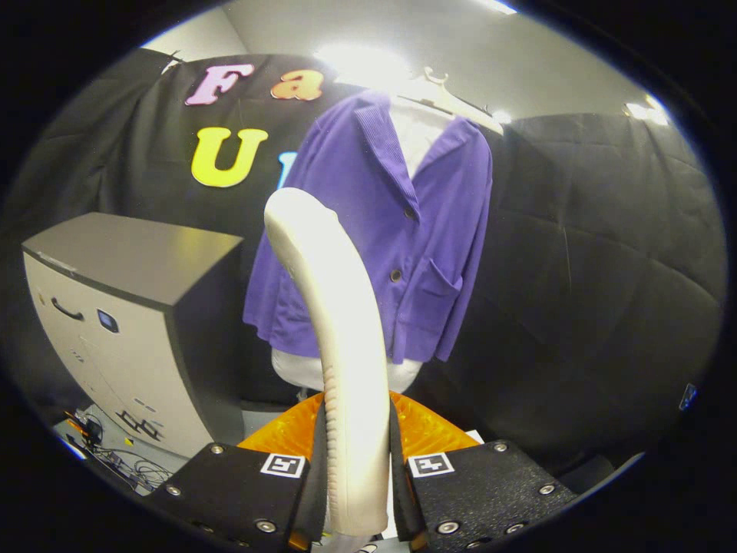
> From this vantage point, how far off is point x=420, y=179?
40.0 centimeters
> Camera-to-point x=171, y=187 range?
58.9 centimeters
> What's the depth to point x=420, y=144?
38.0 centimeters
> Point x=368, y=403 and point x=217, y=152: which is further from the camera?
point x=217, y=152
